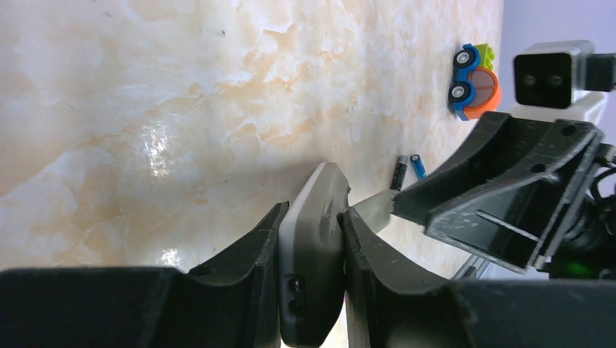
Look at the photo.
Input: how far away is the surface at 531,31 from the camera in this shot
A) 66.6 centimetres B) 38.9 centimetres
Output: A
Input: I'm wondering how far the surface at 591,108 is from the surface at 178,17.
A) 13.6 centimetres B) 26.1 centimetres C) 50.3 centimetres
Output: B
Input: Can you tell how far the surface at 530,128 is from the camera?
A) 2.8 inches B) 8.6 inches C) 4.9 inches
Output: B
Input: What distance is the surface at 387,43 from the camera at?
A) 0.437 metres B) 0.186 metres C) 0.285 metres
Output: C
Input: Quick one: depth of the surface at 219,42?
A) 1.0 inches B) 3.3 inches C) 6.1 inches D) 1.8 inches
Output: C
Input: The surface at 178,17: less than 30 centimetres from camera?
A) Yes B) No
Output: A
